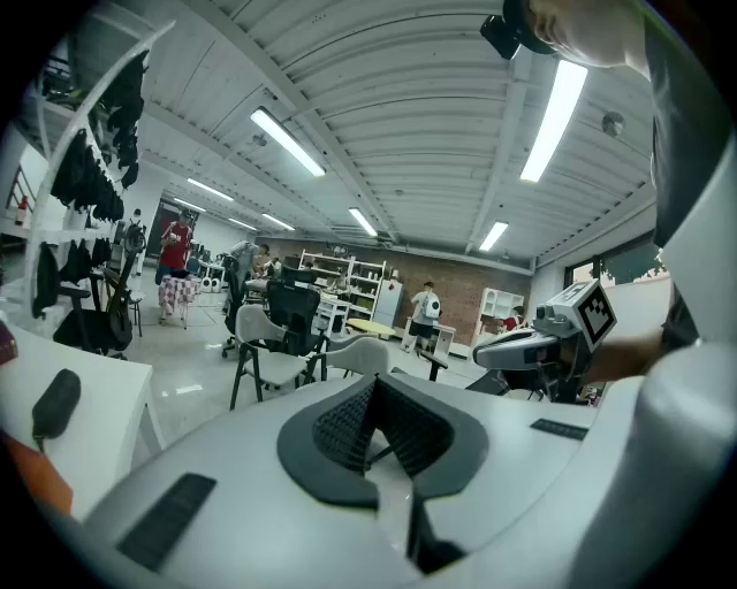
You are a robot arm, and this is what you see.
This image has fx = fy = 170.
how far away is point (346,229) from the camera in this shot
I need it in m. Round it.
It's about 5.2 m away.
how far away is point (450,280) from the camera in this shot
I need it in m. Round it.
It's about 4.4 m away.
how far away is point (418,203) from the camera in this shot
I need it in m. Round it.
It's about 3.1 m away.
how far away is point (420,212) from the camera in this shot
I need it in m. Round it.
It's about 3.4 m away.
